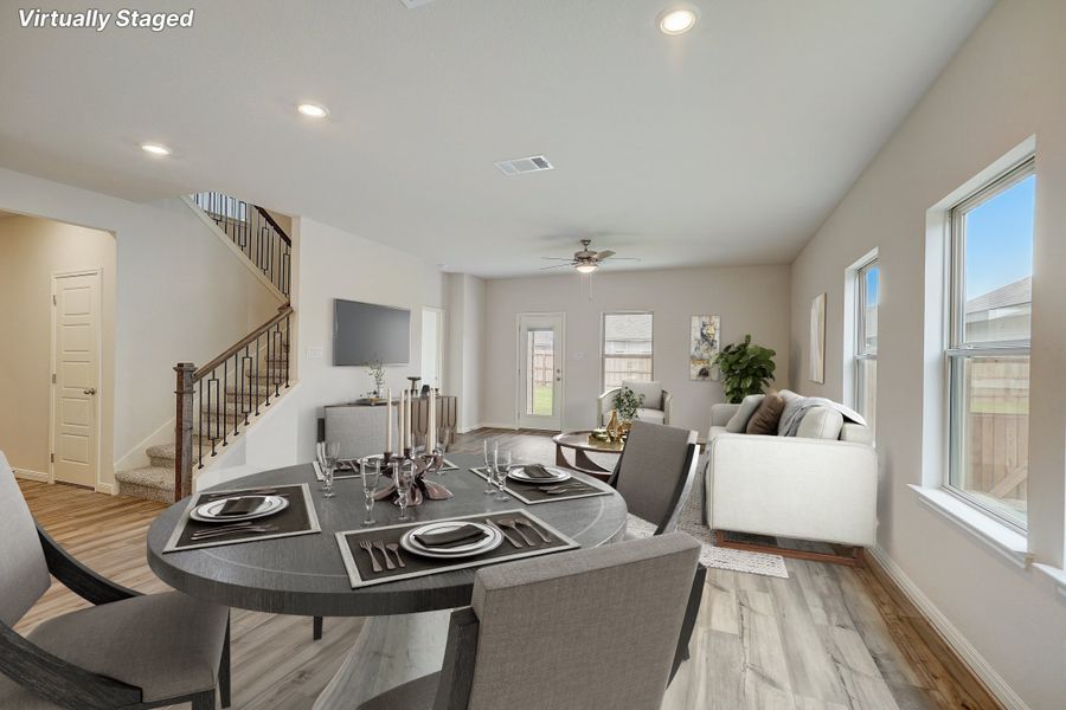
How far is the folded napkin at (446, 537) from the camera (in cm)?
123.9
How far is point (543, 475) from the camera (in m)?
1.90
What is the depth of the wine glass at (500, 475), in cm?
167.6
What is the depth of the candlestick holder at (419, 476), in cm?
164.9
